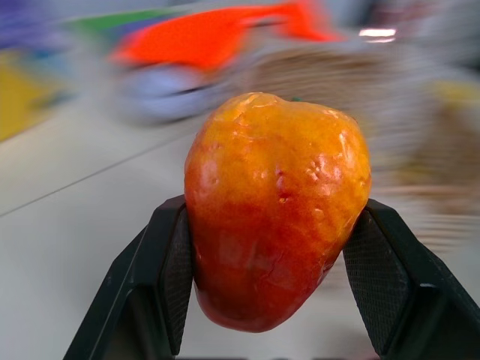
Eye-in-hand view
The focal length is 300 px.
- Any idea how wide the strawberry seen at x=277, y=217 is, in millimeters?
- 45 millimeters
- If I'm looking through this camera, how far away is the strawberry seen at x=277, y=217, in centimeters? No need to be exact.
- 7 centimeters
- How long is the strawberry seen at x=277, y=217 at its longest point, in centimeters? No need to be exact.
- 7 centimeters
